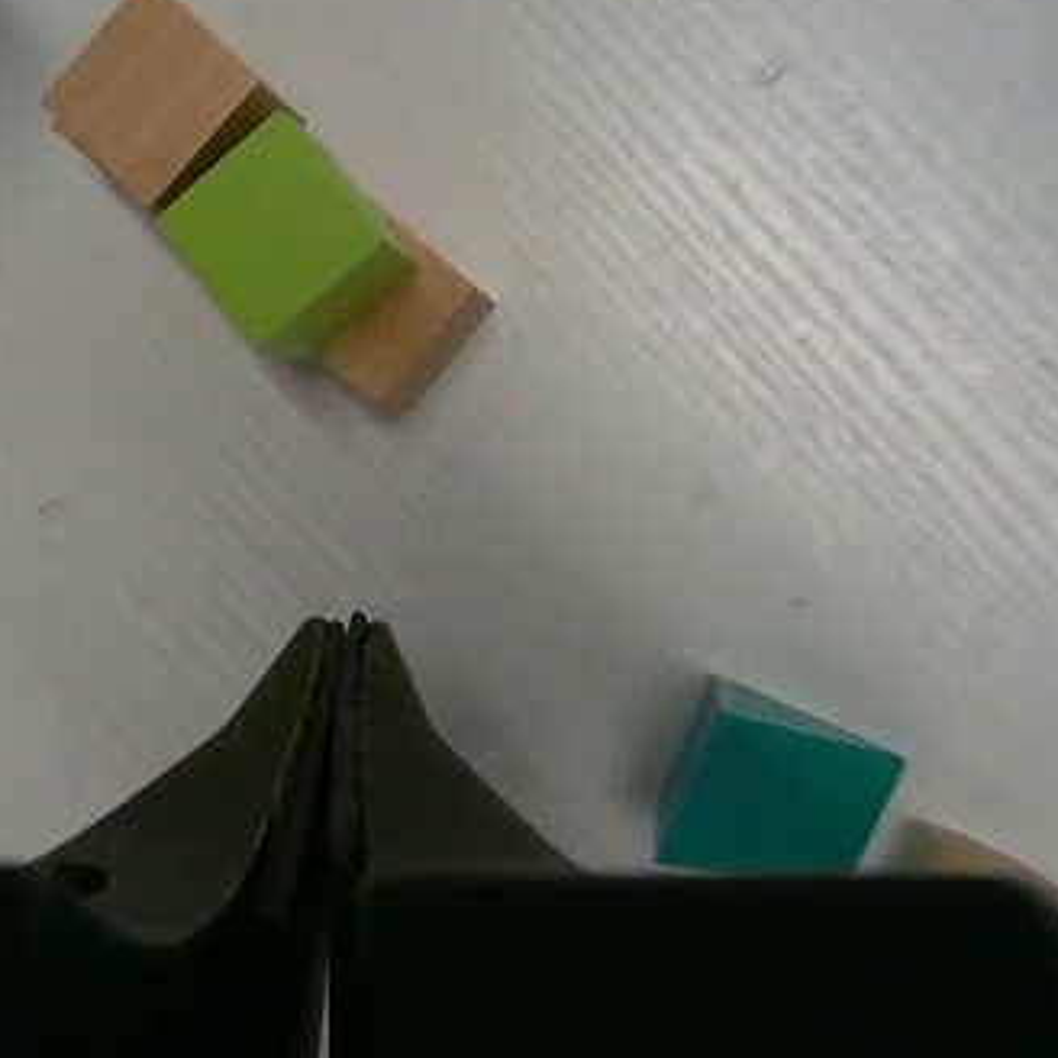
Swiping on a touchscreen showing this image from the lime-green cube at (295,253) straight over to the teal block at (769,791), would the swipe go right or left?

right

Zoomed in at the top of this image and scrolling down, which of the teal block at (769,791) or the lime-green cube at (295,253) comes into view first?

the lime-green cube

Say the lime-green cube at (295,253) is blown leftward. Does it drift toward the edge or the middle of the image?

the edge

